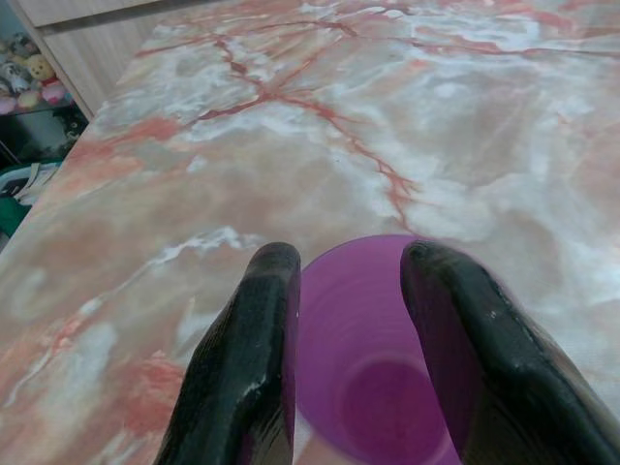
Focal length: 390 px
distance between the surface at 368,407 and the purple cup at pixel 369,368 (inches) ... 0.9
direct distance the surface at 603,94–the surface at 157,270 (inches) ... 13.8
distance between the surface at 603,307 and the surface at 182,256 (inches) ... 9.3
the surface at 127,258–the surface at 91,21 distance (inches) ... 28.2
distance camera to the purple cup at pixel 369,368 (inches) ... 7.5
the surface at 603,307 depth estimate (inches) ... 7.3
